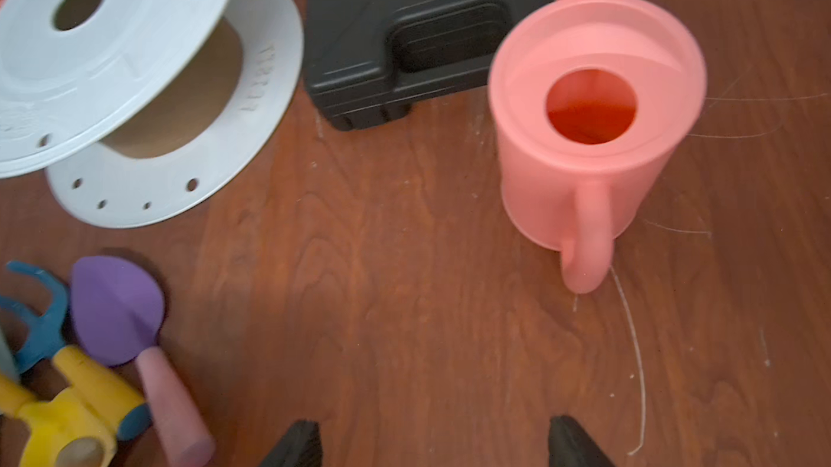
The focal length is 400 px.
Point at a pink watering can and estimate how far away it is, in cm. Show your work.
Position in the image: (598, 71)
Edges: (494, 58), (695, 121)
Apparent span = sqrt((695 - 494)^2 + (121 - 58)^2) = 211 px
True span ≈ 9.2 cm
Distance from the camera = focal length * true span / apparent span = 400 * 9.2 / 211 = 17.4 cm
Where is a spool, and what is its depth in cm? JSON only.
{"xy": [114, 64], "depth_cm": 29.9}
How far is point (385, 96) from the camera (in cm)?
31.2
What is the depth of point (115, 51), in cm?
30.5
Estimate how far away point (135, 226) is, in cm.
36.8
